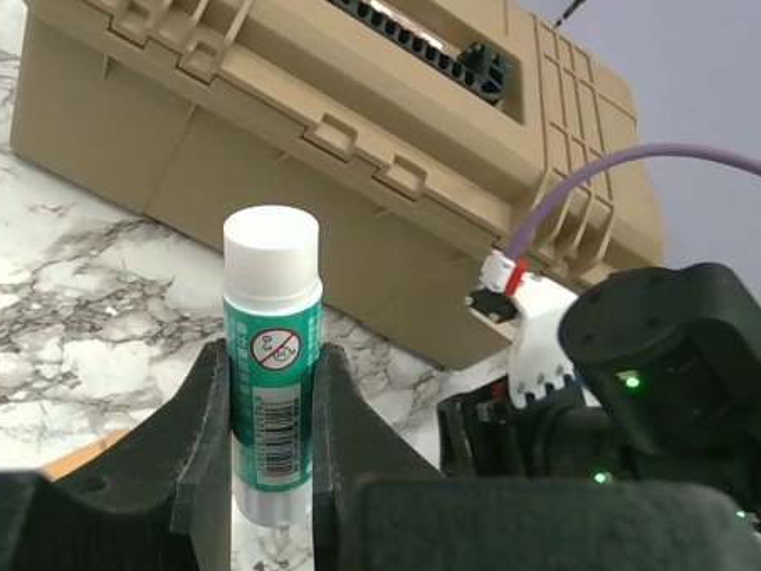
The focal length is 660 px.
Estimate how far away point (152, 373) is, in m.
0.45
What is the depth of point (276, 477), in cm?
14.3
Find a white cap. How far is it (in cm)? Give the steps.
Position in the image: (267, 242)
Opposite edges: (271, 205), (271, 309)
Apparent size = 309 − 205 = 104 px
Physical size ≈ 2.0 cm
Depth = focal length × physical size ÷ apparent size = 660 × 2.0 ÷ 104 = 12.7 cm
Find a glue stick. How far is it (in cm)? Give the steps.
Position in the image: (272, 294)
Opposite edges: (230, 366), (313, 366)
Apparent size = 313 − 230 = 83 px
Physical size ≈ 1.6 cm
Depth = focal length × physical size ÷ apparent size = 660 × 1.6 ÷ 83 = 12.7 cm
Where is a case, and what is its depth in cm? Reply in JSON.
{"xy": [242, 41], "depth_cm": 36.0}
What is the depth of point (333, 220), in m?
0.45
